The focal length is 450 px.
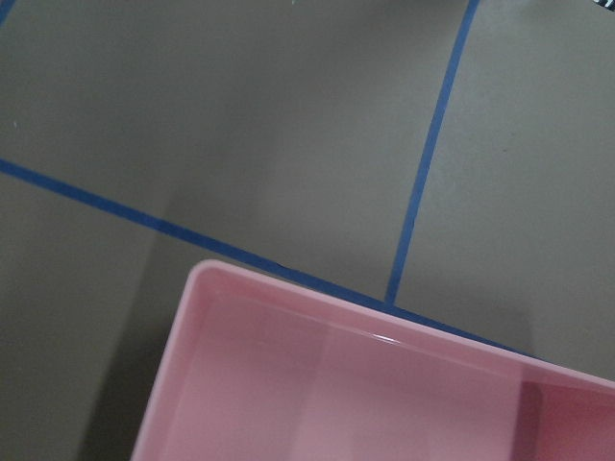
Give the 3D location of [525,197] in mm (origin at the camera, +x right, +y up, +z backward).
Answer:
(212, 34, -434)

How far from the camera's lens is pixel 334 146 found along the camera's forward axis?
0.41 metres

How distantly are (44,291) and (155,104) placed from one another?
181mm

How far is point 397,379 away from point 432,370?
0.03 meters

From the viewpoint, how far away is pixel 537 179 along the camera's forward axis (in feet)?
1.44

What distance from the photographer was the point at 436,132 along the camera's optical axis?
432 mm

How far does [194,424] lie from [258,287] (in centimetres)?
13.2

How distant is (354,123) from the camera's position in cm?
42.0

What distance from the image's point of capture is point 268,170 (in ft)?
1.31

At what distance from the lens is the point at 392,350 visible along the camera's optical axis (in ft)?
1.26

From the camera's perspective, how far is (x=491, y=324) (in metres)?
0.40

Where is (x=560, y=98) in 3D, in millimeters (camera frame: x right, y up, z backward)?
(263, 139, -462)

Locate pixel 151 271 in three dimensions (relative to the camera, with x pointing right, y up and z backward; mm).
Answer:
(-129, -32, -368)

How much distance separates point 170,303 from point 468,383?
263 millimetres

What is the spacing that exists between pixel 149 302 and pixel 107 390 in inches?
2.89

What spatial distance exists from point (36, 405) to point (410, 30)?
1.541ft

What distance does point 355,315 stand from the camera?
30.0 cm

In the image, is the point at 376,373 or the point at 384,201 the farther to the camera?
the point at 384,201

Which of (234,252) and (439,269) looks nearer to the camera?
(234,252)

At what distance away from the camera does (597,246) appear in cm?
43.6

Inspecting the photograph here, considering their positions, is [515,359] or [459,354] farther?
[459,354]

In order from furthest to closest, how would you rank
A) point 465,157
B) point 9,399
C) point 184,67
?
point 465,157, point 184,67, point 9,399

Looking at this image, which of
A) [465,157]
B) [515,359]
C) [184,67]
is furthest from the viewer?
[465,157]
